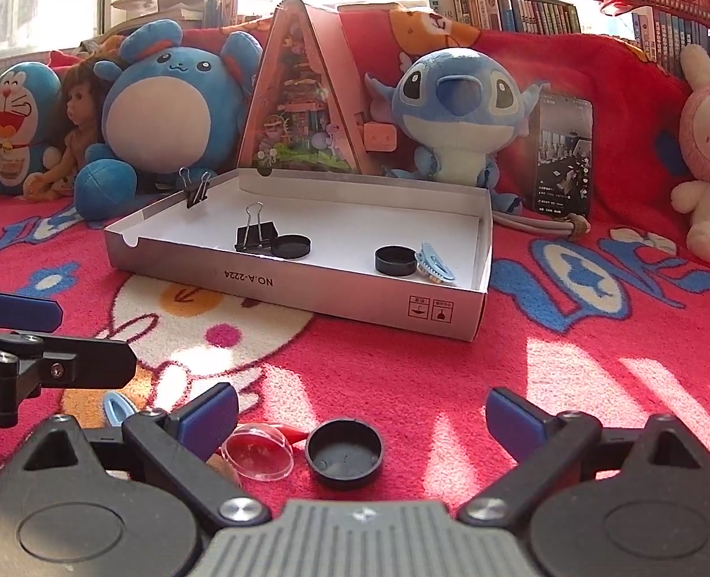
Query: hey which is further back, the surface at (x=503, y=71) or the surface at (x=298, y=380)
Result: The surface at (x=503, y=71)
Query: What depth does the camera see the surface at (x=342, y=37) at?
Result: 479 mm
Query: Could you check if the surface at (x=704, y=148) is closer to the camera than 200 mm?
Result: No
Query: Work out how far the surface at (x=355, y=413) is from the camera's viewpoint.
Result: 203 mm
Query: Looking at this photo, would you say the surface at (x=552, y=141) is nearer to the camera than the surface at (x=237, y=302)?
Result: No
